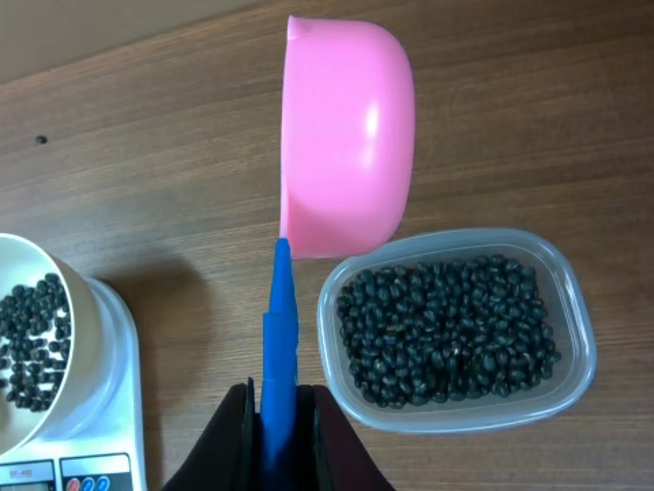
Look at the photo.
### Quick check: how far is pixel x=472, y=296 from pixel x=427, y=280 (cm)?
3.5

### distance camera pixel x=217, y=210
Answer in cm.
40.7

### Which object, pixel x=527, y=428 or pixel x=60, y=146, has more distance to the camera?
pixel x=60, y=146

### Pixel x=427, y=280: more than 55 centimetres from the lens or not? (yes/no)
No.

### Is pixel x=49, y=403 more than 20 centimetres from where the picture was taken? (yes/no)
Yes.

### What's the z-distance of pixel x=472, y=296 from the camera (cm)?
32.0

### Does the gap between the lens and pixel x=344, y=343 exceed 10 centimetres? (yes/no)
Yes.

